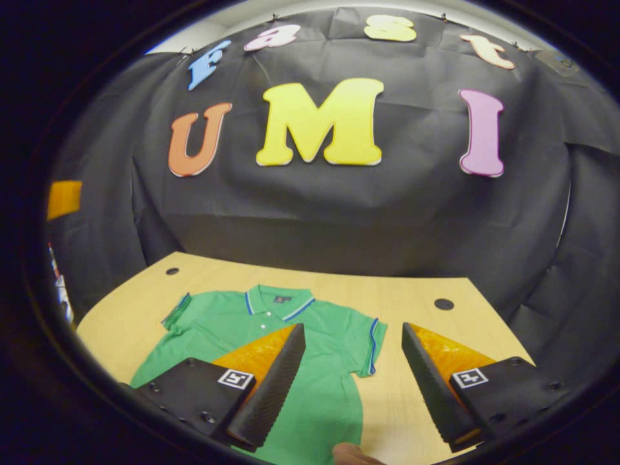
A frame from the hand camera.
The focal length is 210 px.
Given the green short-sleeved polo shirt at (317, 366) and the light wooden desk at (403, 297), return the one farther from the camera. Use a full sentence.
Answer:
Of the green short-sleeved polo shirt at (317, 366) and the light wooden desk at (403, 297), the more distant from the viewpoint is the light wooden desk.
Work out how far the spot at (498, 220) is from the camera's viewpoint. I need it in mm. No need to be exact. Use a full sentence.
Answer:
The z-distance from the camera to the spot at (498, 220) is 427 millimetres.
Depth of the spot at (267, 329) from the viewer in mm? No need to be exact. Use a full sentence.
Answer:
The z-distance from the camera to the spot at (267, 329) is 386 millimetres.
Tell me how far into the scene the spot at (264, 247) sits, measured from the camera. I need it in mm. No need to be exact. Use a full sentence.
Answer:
The picture puts the spot at (264, 247) at a depth of 660 millimetres.
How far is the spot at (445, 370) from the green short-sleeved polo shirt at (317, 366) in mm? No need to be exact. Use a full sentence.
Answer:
Going straight from the spot at (445, 370) to the green short-sleeved polo shirt at (317, 366) covers 288 millimetres.
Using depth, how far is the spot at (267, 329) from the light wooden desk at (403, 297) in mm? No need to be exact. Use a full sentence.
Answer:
Measured point to point, the spot at (267, 329) and the light wooden desk at (403, 297) are 352 millimetres apart.
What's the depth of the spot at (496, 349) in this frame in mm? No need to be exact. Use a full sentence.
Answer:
Seen from the camera, the spot at (496, 349) lies at a depth of 220 millimetres.
